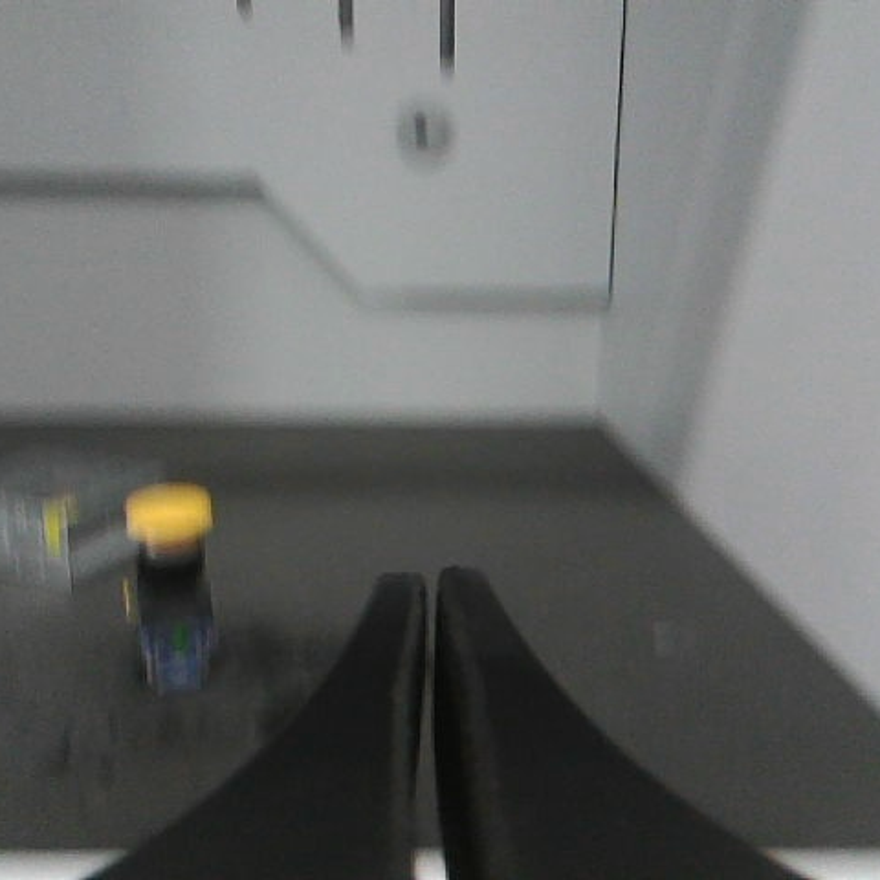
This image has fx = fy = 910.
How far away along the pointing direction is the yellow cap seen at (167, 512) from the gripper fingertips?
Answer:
0.273m or so.
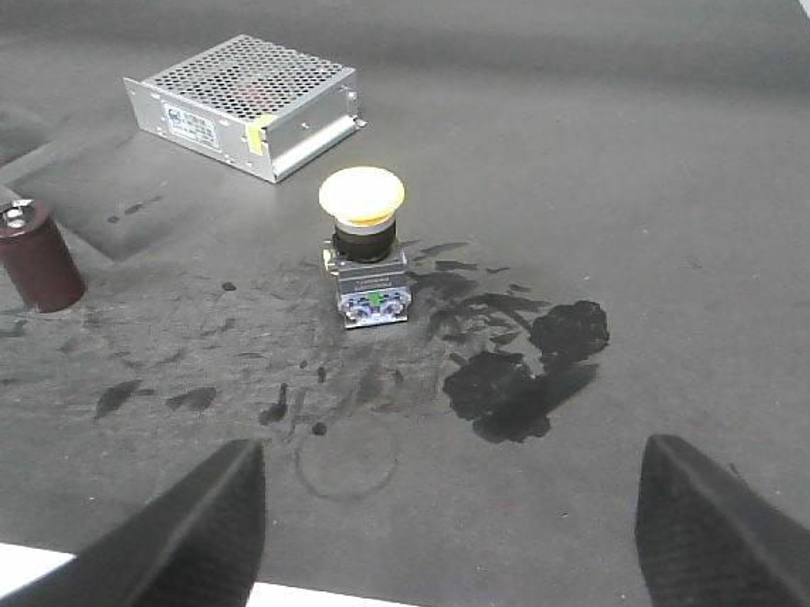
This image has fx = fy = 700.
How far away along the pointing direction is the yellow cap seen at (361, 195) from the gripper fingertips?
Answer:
0.215m or so.
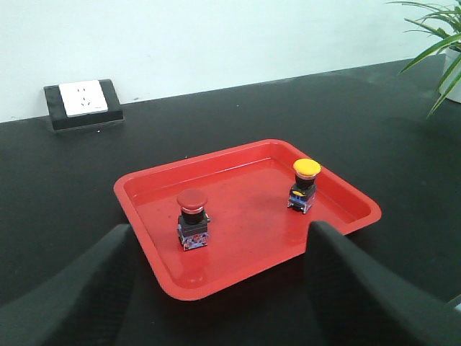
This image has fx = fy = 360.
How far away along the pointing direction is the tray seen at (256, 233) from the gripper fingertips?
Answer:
0.321m or so.
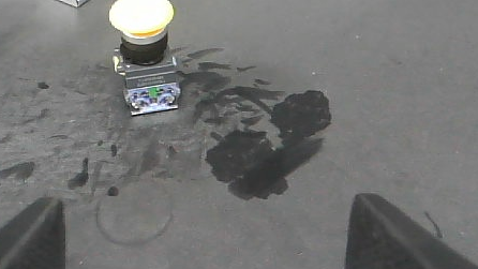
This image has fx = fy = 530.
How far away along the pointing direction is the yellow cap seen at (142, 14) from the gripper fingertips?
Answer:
0.216m or so.
